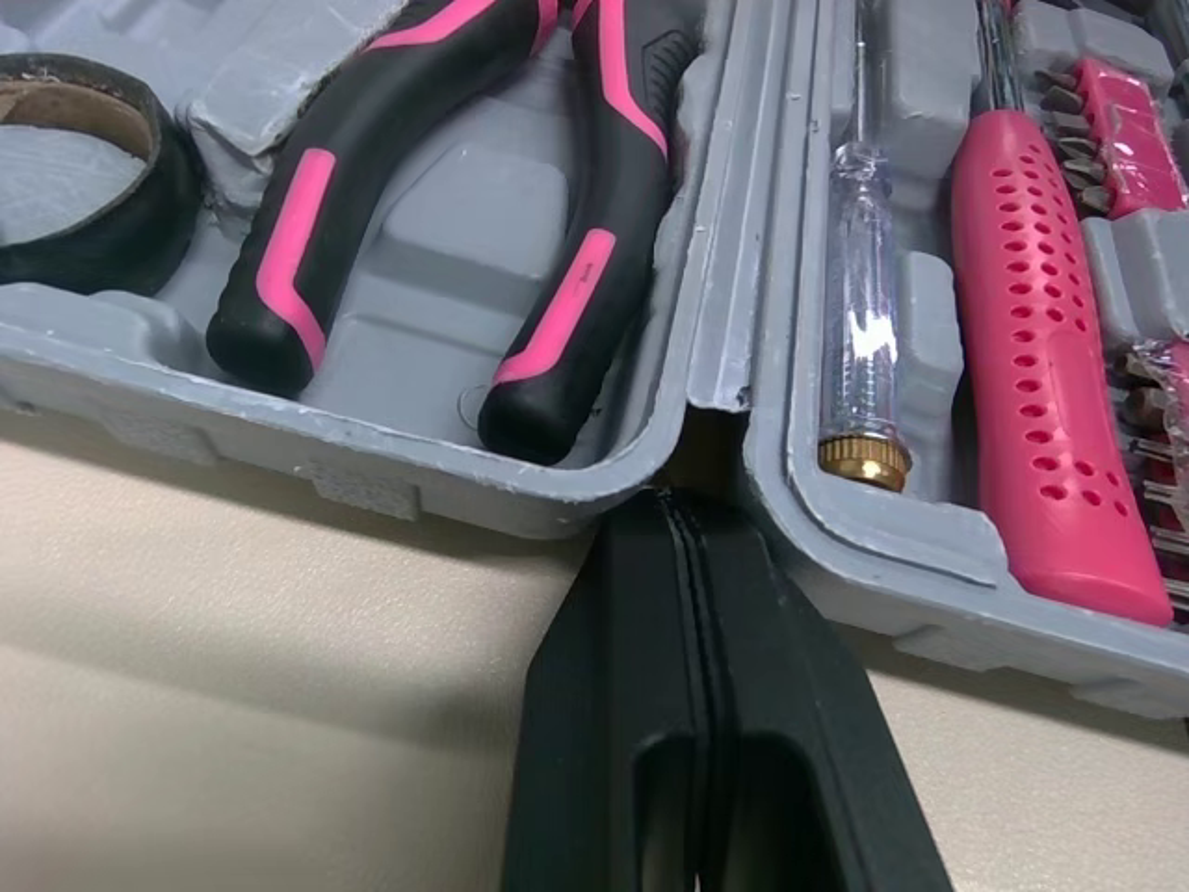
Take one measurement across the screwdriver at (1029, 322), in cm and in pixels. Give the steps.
True size ≈ 2.0 cm
Endpoints: (964, 338), (1094, 307)
Size in the image = √((1094 − 964)² + (338 − 307)²) = 134 px
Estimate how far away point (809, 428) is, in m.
0.083
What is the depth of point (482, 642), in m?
0.091
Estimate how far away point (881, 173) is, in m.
0.119
